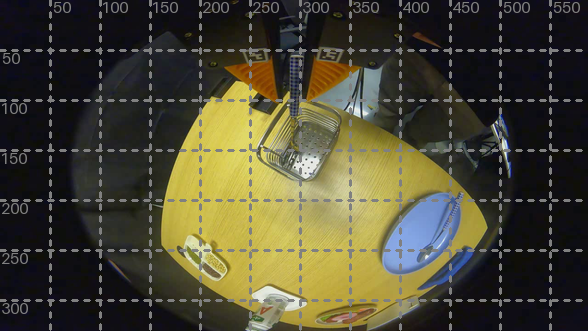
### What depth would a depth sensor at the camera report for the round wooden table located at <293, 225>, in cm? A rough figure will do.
25

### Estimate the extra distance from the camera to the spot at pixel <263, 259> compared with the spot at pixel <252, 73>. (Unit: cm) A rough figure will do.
16

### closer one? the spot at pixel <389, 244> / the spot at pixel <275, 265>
spot at pixel <389, 244>

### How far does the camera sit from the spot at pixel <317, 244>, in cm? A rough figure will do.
23

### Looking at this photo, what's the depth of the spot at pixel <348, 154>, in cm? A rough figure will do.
25

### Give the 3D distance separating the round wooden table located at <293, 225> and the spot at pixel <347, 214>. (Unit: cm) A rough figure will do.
10

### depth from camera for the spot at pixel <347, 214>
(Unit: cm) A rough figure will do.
23

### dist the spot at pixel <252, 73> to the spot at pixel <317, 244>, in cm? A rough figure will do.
30

